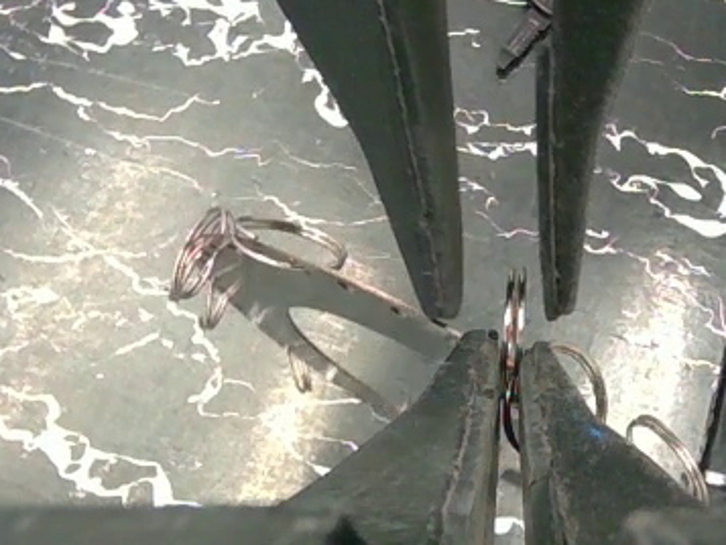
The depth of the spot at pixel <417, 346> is 37.8 cm.
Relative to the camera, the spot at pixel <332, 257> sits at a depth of 39.4 cm.
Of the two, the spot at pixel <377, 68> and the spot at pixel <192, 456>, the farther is the spot at pixel <192, 456>.
